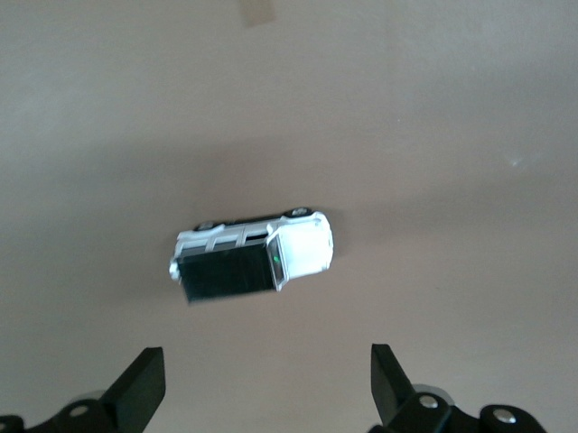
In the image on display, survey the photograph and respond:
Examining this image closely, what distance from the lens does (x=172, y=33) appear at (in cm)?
25.1

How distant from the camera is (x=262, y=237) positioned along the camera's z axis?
10.84 inches

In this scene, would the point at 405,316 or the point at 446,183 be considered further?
the point at 405,316

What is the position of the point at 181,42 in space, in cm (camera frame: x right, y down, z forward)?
(-8.1, -13.0, 25.3)

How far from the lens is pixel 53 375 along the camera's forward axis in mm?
355

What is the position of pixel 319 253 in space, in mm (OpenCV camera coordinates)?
(23, 27, 289)

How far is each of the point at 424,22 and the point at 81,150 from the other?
280 millimetres

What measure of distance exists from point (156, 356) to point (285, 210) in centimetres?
18.1

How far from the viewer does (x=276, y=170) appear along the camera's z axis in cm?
29.1

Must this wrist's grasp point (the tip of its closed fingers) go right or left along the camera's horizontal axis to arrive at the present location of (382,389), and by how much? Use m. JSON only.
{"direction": "right", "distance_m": 0.044}

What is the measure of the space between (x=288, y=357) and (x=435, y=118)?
26.5cm

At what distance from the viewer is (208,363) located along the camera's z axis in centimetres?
35.7

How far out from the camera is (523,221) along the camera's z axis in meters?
0.314

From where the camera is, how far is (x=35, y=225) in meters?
0.298

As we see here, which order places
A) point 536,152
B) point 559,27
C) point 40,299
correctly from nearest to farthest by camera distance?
point 559,27 → point 536,152 → point 40,299

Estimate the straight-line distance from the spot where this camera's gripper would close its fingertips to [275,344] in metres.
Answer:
0.199

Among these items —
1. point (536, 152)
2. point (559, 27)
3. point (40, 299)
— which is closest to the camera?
point (559, 27)

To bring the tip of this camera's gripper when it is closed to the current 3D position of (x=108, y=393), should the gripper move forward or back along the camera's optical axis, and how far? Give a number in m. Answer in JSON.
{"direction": "back", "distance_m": 0.048}

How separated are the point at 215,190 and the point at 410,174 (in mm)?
165

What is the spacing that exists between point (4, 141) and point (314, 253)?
0.260 meters

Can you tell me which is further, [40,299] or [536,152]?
[40,299]

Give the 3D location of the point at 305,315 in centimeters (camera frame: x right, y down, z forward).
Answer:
(1.4, 9.3, 34.2)

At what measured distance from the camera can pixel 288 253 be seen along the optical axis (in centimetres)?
28.6

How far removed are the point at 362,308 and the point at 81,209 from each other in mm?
269

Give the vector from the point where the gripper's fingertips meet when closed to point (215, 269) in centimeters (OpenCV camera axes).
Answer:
(-4.9, -2.4, 10.6)

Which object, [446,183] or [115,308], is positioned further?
[115,308]

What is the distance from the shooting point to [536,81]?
27.2 centimetres
